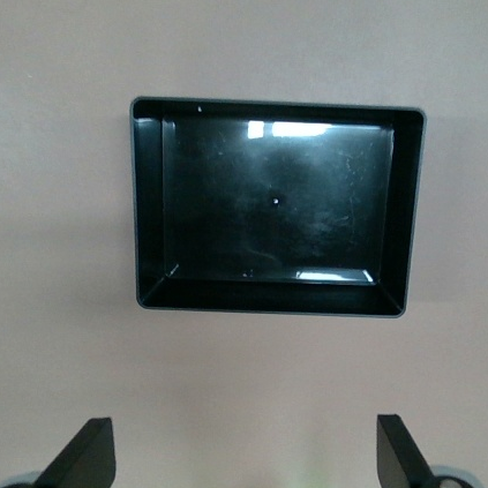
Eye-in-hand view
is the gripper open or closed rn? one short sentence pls The gripper is open.
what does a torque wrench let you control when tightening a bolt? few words how much torque is applied
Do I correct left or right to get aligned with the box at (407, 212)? right
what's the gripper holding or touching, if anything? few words nothing
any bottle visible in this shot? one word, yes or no No
